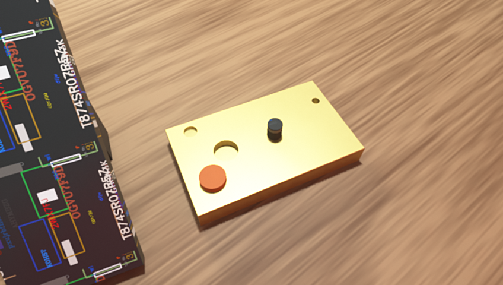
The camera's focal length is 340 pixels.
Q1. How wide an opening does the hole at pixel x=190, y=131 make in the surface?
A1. around 0.014 metres

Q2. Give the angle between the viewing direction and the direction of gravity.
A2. around 35°

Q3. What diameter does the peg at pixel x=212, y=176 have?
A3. around 0.025 metres

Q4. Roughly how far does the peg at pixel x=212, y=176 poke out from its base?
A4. around 0.007 metres

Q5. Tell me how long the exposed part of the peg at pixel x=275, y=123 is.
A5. around 0.017 metres

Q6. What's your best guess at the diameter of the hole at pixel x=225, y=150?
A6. around 0.025 metres

